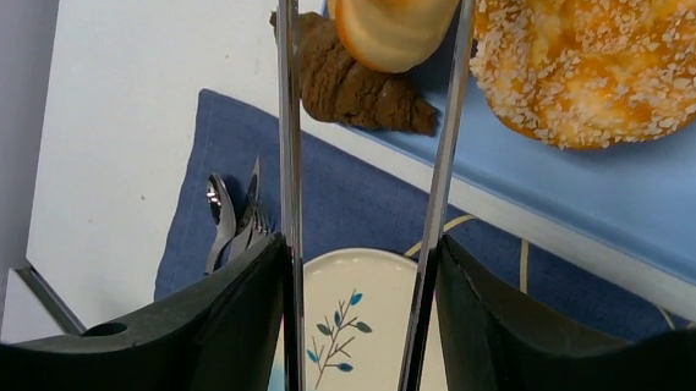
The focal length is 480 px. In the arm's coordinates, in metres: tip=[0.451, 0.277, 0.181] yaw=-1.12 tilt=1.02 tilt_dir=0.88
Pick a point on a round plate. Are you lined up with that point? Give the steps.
Round plate: pixel (359, 288)
Where the gripper would land, going straight down: (522, 221)
Offset right in the image ≈ -0.116 m
Offset up in the image ≈ -0.053 m
Image right, in the arm's axes = (cos(yaw), sin(yaw)) = (cos(-1.12), sin(-1.12)) = (0.436, -0.900)
Image up, in the arm's axes = (-sin(yaw), cos(yaw)) = (0.900, 0.436)
Move = offset right * image right + offset up * image up = -0.116 * (0.436, -0.900) + (-0.053) * (0.900, 0.436) = (-0.098, 0.081) m
Target = tip + move = (0.451, 0.277) + (-0.098, 0.081) = (0.353, 0.358) m
Distance to move = sqrt((-0.098)^2 + 0.081^2) = 0.127 m
Lined up (within 0.02 m)? 0.127 >= 0.02, so no
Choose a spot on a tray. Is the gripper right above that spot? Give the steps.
Tray: pixel (681, 202)
Where the gripper would land, going straight down: (522, 221)
Offset right in the image ≈ 0.081 m
Offset up in the image ≈ 0.013 m
Image right, in the arm's axes = (cos(yaw), sin(yaw)) = (cos(-1.12), sin(-1.12)) = (0.436, -0.900)
Image up, in the arm's axes = (-sin(yaw), cos(yaw)) = (0.900, 0.436)
Move = offset right * image right + offset up * image up = 0.081 * (0.436, -0.900) + 0.013 * (0.900, 0.436) = (0.047, -0.067) m
Target = tip + move = (0.451, 0.277) + (0.047, -0.067) = (0.498, 0.210) m
Distance to move = sqrt(0.047^2 + (-0.067)^2) = 0.082 m
Lined up (within 0.02 m)? 0.082 >= 0.02, so no
